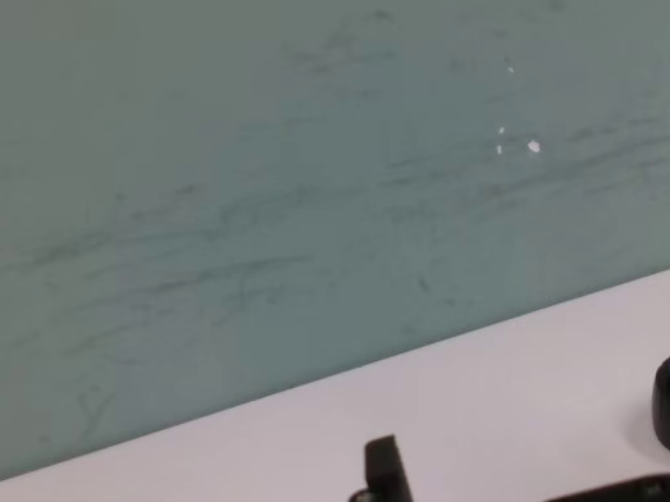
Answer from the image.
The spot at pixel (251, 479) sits 0.454 metres from the camera.
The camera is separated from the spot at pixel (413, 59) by 0.537 metres.
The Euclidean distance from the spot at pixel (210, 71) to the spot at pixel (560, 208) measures 0.271 metres.
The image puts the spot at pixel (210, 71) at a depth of 0.520 metres.
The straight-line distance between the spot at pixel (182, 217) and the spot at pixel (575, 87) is 0.295 metres.
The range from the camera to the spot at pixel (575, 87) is 0.558 metres.
